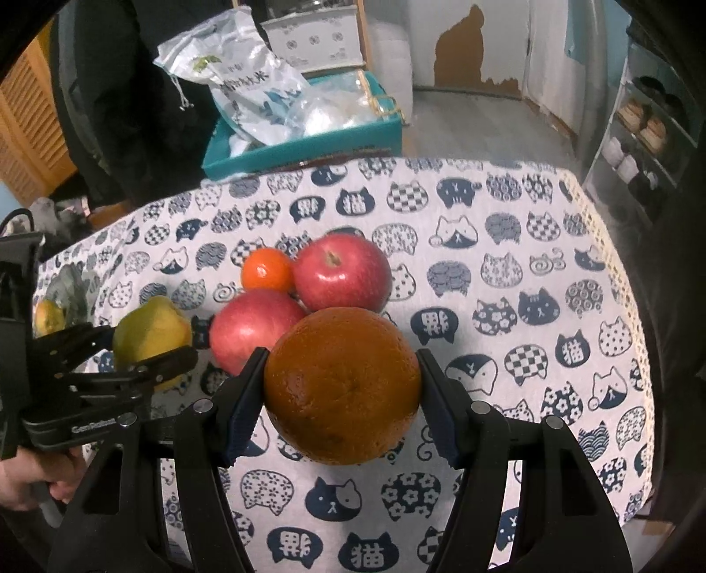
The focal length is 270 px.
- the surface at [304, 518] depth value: 138 millimetres
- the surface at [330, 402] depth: 81 millimetres
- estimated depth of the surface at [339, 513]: 139 millimetres
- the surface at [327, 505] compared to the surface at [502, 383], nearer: The surface at [327, 505]
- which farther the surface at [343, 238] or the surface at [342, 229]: The surface at [342, 229]
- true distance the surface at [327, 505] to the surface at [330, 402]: 133 millimetres
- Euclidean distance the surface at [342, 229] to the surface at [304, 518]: 255 millimetres
